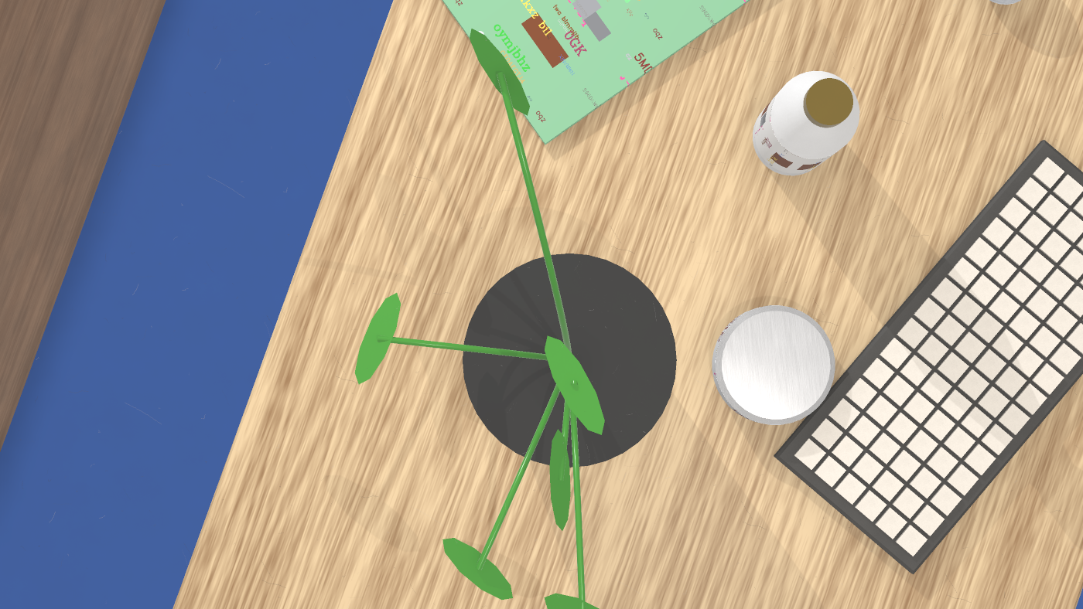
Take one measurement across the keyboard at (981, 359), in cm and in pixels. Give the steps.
Real span ≈ 13.0 cm
Endpoints: (908, 297), (1047, 415)
Span in pixels = √((1047 - 908)² + (415 - 297)²) = 182 px
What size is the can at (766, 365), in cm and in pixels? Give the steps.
Real span ≈ 8.6 cm
Endpoints: (712, 365), (834, 365)
Span in pixels = 834 - 712 = 122 px
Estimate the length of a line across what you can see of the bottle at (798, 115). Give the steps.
Real span ≈ 5.4 cm
Endpoints: (779, 91), (830, 155)
Span in pixels = √((830 - 779)² + (155 - 91)²) = 82 px
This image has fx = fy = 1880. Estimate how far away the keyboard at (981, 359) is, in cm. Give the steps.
Distance from the camera = focal length × real span / span in pixels = 1880 × 13.0 / 182 = 134.3 cm
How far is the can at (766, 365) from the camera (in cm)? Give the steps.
Distance from the camera = focal length × real span / span in pixels = 1880 × 8.6 / 122 = 132.5 cm
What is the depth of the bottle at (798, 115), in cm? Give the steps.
Distance from the camera = focal length × real span / span in pixels = 1880 × 5.4 / 82 = 123.8 cm
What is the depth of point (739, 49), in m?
1.372
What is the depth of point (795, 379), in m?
1.329
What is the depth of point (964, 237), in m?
1.354
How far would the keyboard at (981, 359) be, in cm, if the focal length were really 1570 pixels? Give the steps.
Distance from the camera = focal length × real span / span in pixels = 1570 × 13.0 / 182 = 112.1 cm
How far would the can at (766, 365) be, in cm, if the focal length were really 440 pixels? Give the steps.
Distance from the camera = focal length × real span / span in pixels = 440 × 8.6 / 122 = 31.0 cm
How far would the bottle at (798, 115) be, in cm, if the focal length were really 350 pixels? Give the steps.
Distance from the camera = focal length × real span / span in pixels = 350 × 5.4 / 82 = 23.0 cm
